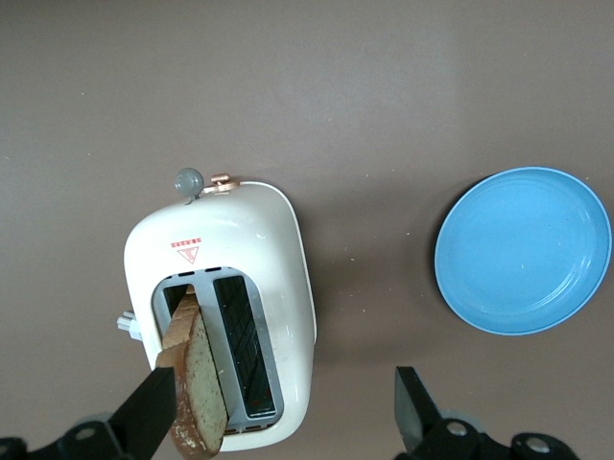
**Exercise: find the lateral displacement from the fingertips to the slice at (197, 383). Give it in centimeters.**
left: 7.0

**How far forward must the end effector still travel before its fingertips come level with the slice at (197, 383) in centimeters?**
9.5

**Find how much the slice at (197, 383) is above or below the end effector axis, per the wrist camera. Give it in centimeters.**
down: 5.3

